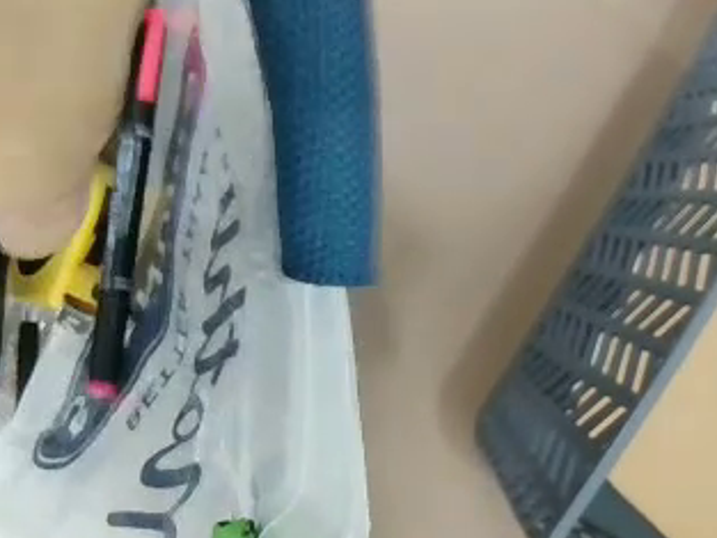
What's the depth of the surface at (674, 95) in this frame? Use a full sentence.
The picture puts the surface at (674, 95) at a depth of 30.4 cm.
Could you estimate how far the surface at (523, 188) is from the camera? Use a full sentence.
From the viewpoint of this photo, the surface at (523, 188) is 30.5 cm away.
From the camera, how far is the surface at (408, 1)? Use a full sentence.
The surface at (408, 1) lies at roughly 29.2 cm from the camera.
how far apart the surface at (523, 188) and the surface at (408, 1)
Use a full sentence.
Measured in 3D, the distance from the surface at (523, 188) to the surface at (408, 1) is 8.1 cm.
